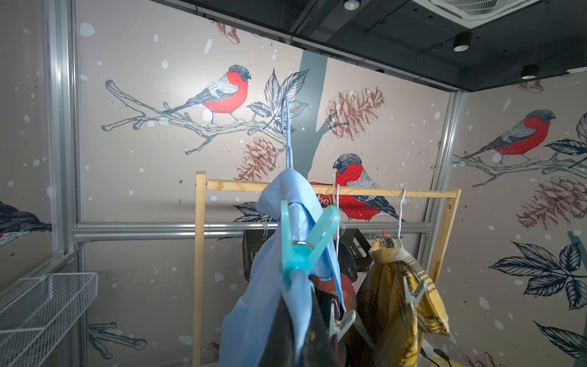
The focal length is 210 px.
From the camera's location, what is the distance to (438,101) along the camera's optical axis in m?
0.824

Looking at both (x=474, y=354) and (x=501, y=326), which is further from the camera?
(x=474, y=354)

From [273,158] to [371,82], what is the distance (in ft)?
1.397

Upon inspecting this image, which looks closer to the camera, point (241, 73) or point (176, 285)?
point (241, 73)

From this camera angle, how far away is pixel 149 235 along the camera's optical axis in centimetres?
53.2

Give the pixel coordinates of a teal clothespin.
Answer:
(301, 248)

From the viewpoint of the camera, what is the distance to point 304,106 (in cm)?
66.4

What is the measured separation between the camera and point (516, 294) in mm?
644

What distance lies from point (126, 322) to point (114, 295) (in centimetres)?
8.7

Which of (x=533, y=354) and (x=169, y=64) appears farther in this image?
(x=533, y=354)

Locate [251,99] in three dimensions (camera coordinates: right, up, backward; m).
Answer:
(-0.120, 0.220, -0.606)

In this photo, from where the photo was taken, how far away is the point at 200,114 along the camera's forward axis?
0.567m

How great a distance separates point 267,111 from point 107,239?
532mm

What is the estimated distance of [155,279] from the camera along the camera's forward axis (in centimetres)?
59.9

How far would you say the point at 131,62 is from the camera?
1.621 feet

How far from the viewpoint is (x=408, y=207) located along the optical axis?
34.68 inches

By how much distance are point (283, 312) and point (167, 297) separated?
0.715 m

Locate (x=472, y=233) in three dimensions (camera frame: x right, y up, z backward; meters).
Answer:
(0.668, -0.187, -0.764)
